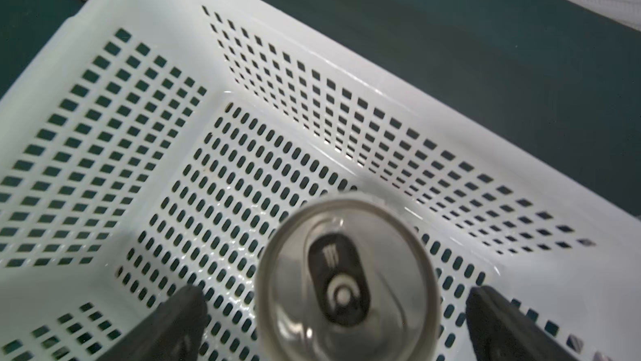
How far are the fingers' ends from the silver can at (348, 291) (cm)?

Approximately 1.9 cm.

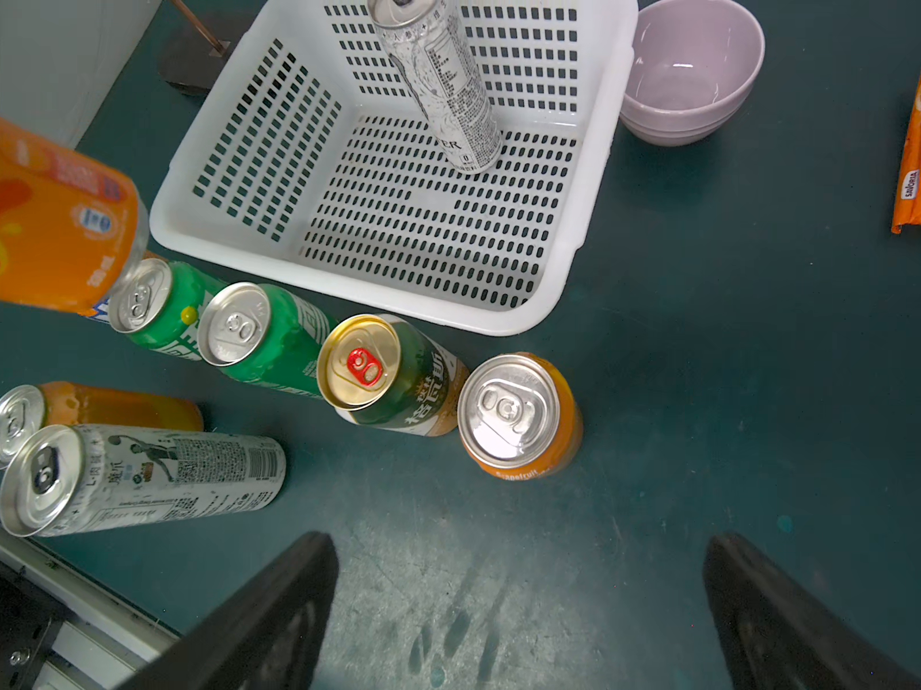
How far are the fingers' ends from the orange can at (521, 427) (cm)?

Approximately 10.4 cm.

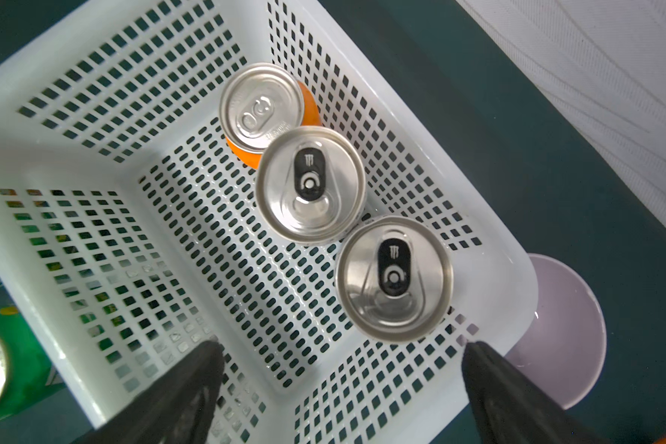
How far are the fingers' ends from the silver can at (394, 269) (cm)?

Approximately 4.4 cm.

